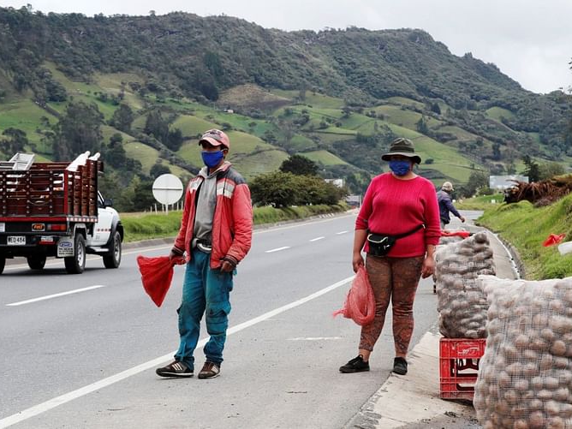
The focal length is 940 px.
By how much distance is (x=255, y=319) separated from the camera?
12.2 metres

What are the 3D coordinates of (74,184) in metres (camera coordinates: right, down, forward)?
(-4.40, -0.63, 19.73)

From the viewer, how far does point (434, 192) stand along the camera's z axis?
814 cm

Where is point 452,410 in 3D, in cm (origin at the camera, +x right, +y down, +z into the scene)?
(125, 147, 707)

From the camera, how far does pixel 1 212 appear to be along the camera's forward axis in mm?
19343

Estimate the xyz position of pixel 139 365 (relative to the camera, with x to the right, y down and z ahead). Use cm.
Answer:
(-137, 140, 880)

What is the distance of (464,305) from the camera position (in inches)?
312

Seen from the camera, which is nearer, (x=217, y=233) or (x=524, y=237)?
(x=217, y=233)

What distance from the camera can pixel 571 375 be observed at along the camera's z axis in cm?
521

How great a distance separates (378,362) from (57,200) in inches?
465

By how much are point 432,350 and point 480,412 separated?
4268 millimetres

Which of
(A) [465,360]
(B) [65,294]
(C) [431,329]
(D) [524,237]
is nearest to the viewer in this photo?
(A) [465,360]

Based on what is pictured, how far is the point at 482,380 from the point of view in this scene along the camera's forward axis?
5.40 m

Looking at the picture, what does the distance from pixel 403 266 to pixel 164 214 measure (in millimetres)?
32860

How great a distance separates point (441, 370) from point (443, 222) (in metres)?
12.6

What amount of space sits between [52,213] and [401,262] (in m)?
12.6

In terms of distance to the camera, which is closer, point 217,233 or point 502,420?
point 502,420

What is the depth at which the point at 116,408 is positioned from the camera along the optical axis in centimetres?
687

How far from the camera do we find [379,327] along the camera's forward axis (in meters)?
8.22

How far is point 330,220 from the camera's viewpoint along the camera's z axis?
201ft

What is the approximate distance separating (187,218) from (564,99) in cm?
5866

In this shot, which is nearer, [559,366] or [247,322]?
[559,366]

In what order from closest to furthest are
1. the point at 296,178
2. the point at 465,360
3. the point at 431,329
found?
the point at 465,360 < the point at 431,329 < the point at 296,178
